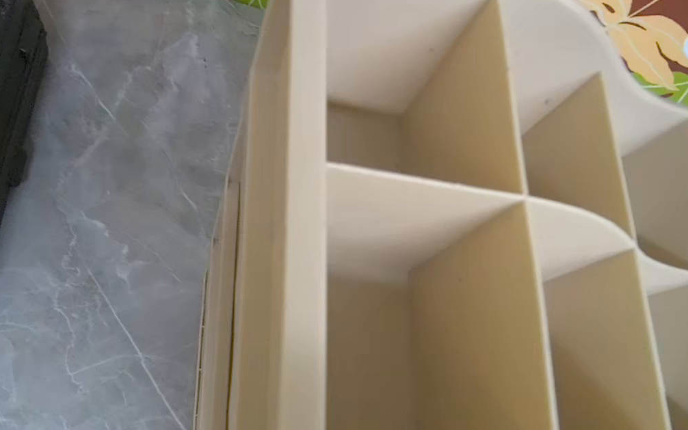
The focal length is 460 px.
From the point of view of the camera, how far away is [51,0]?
408 millimetres

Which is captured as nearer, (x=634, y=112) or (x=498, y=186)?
(x=498, y=186)

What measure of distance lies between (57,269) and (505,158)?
320mm

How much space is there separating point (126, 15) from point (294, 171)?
42.2 centimetres

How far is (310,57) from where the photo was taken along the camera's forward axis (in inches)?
4.03

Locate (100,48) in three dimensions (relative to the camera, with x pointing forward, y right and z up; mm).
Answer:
(406, -218, 136)

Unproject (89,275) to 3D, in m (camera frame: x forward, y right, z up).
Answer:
(0.326, -0.194, -0.043)

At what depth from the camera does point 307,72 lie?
0.330ft

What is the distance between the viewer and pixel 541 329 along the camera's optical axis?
124mm

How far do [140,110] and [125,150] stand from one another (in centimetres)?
4.0

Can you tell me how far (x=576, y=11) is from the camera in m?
0.16

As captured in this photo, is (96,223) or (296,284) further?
(96,223)

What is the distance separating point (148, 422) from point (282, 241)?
28.4cm

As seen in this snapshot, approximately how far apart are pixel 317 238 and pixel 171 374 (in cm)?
28.5

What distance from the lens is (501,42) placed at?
150mm

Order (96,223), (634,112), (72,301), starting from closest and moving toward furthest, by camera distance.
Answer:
(634,112)
(72,301)
(96,223)

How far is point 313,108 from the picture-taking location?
97 mm

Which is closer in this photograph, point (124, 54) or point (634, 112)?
point (634, 112)

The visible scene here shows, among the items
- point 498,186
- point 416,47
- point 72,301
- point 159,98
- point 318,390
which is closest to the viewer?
point 318,390

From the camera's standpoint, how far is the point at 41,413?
278 mm

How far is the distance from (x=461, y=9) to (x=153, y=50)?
0.35m

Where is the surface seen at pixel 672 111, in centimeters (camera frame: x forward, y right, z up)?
(19.5, 12.1, 3.4)

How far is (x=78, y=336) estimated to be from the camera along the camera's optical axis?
0.31 metres
